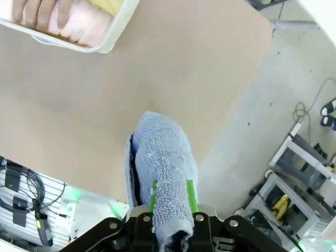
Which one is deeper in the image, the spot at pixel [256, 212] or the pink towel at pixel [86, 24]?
Of the pink towel at pixel [86, 24] and the spot at pixel [256, 212], the one with the larger depth is the spot at pixel [256, 212].
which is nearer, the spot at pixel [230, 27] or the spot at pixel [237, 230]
Between the spot at pixel [230, 27] and the spot at pixel [237, 230], the one closer to the camera is the spot at pixel [237, 230].
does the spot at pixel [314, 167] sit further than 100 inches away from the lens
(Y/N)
N
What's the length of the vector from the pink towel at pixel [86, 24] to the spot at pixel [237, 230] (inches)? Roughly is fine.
The spot at pixel [237, 230] lies at a distance from the pink towel at pixel [86, 24] of about 14 inches.
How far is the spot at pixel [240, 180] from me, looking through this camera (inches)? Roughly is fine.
In this image, the depth of the spot at pixel [240, 180] is roughly 74 inches.
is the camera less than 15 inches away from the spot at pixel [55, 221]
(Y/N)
N
